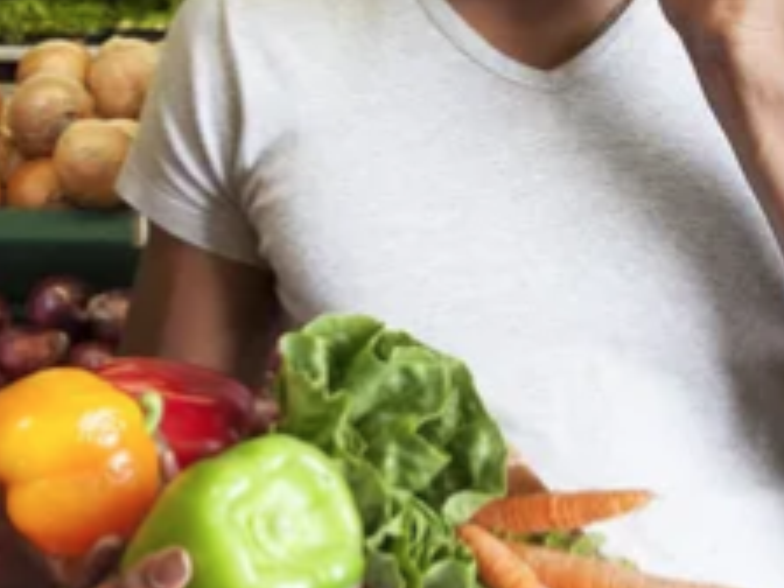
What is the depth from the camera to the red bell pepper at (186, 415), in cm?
146.7
